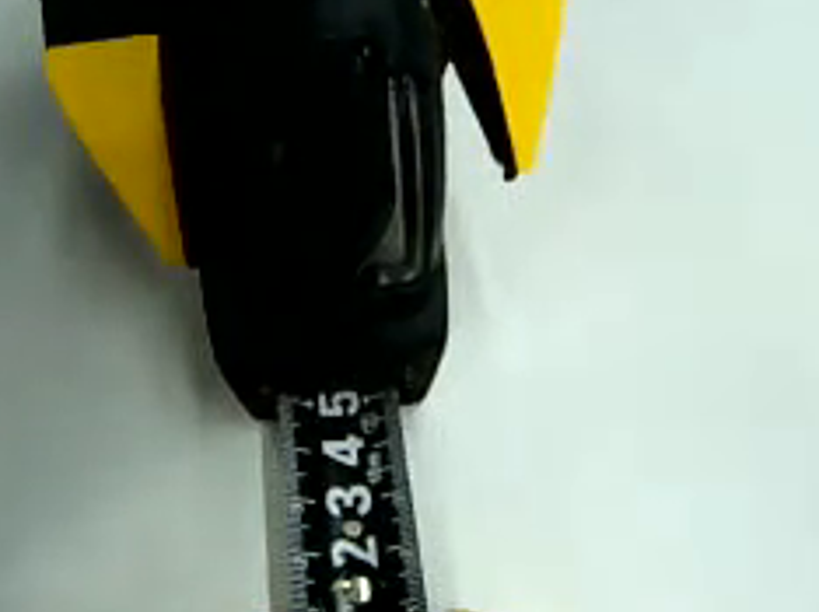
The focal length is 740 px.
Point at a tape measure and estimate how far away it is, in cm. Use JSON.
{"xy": [351, 596], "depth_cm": 11.7}
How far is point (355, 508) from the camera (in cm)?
12.8
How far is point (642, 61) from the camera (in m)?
0.225
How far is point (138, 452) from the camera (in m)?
0.152
